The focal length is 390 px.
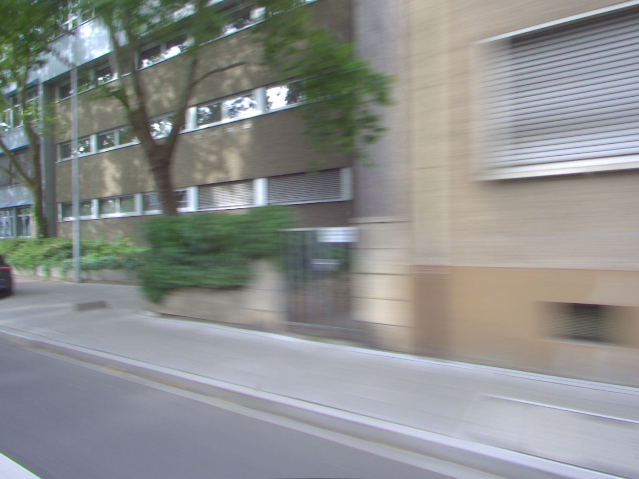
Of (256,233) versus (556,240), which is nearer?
(556,240)

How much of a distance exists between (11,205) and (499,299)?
1315 inches

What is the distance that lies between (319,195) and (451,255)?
1125 centimetres

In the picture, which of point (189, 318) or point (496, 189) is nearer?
point (496, 189)

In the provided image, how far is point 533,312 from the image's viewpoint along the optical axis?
411cm

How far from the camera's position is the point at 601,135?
153 inches

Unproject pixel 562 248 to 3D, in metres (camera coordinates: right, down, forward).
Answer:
(2.45, 0.09, 3.97)

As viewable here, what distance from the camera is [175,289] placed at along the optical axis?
6.99 meters

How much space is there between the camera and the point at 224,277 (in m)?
6.22

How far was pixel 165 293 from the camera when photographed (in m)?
7.17

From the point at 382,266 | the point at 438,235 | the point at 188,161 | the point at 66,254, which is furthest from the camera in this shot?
the point at 188,161

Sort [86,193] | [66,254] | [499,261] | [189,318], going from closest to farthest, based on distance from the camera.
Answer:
[499,261]
[189,318]
[66,254]
[86,193]

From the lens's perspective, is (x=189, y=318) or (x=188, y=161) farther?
(x=188, y=161)

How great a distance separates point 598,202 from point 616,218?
207 millimetres

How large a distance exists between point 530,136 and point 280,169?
12826 mm

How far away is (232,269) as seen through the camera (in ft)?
20.5

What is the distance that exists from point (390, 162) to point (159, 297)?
1265 centimetres

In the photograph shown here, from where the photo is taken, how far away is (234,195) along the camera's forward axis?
17935 millimetres

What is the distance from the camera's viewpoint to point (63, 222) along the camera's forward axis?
25706 mm

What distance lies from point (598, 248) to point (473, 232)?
3.78 ft

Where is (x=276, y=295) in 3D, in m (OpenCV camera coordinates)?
(-0.66, 0.82, 5.98)

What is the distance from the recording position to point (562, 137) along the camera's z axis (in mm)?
4054

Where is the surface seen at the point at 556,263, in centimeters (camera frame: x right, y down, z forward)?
(240, 24, 399)
